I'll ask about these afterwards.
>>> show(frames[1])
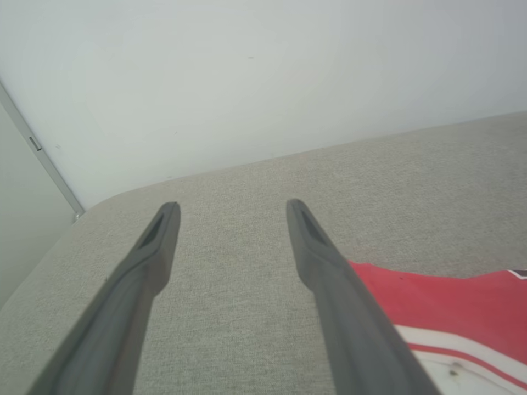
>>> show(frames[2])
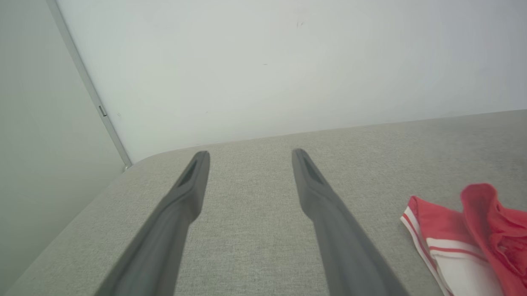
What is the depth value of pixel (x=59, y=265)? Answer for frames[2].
roughly 27.0 cm

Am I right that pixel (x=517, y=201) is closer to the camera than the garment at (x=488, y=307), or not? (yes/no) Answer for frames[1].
no

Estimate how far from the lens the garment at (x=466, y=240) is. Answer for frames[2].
roughly 18.5 cm

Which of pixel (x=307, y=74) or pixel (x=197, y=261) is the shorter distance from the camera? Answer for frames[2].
pixel (x=197, y=261)

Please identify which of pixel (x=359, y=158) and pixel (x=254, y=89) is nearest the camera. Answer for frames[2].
pixel (x=359, y=158)

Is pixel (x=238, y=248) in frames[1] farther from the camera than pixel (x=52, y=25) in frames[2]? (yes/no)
no

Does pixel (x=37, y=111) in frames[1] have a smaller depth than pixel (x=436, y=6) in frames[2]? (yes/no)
no

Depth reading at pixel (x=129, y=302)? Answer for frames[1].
roughly 6.9 cm

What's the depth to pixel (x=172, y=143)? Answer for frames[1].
roughly 65.8 cm

